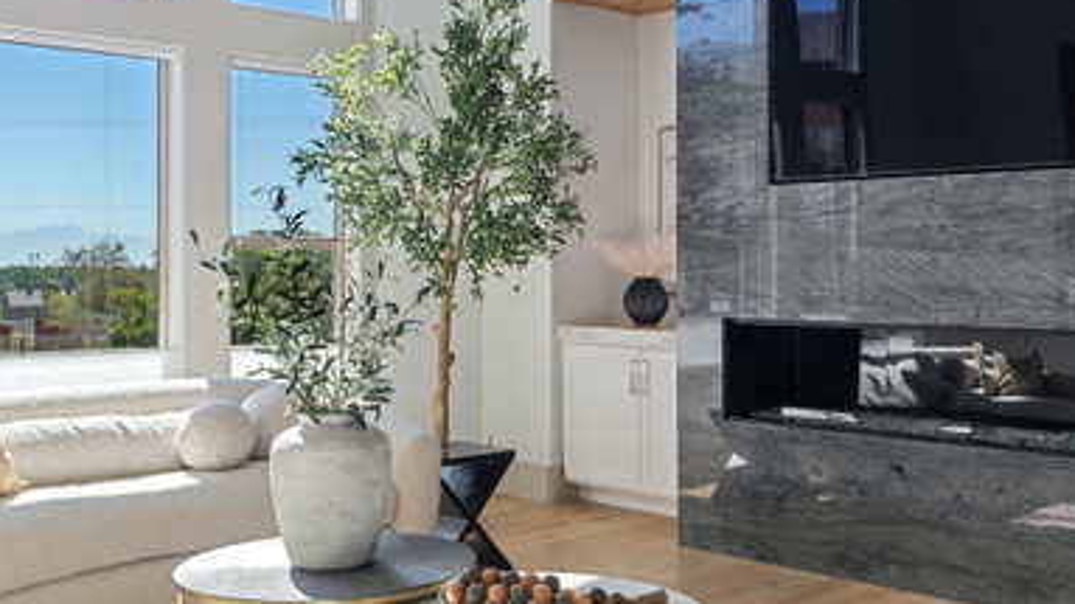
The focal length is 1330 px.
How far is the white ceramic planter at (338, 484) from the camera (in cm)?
301.2
